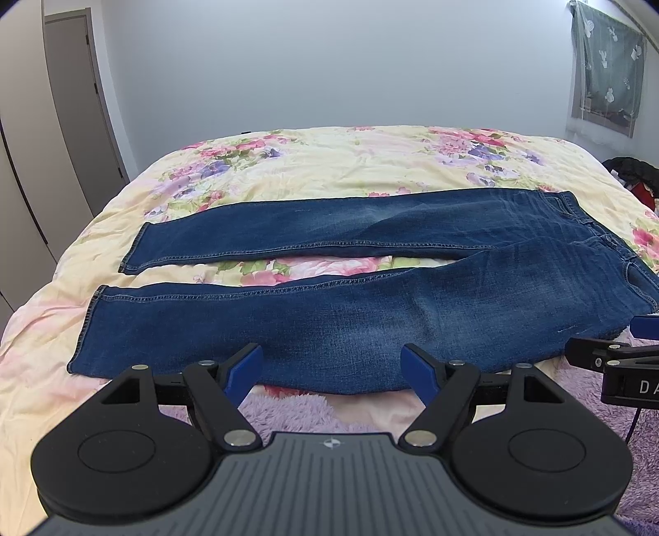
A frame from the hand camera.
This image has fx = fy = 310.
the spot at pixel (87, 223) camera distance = 1529 millimeters
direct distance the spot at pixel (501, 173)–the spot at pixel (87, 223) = 2212 millimeters
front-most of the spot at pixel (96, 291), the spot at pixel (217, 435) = the spot at pixel (217, 435)
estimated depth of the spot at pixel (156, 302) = 398 millimeters
